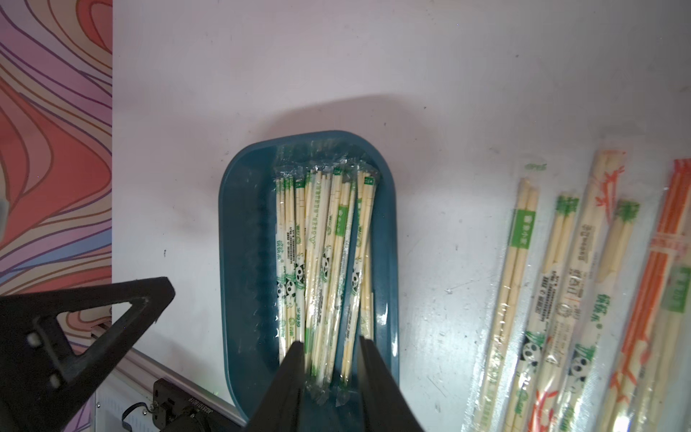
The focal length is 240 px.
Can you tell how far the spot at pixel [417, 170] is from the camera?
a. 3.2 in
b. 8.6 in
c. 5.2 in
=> b. 8.6 in
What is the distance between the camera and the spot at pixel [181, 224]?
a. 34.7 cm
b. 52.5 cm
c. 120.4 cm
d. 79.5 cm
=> a. 34.7 cm
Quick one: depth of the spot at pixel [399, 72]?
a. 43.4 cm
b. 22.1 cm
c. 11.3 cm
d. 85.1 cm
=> b. 22.1 cm
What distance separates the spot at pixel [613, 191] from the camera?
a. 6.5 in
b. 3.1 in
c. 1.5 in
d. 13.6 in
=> a. 6.5 in
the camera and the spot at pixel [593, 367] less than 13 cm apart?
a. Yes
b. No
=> b. No
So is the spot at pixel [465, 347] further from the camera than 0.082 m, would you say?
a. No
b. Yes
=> b. Yes
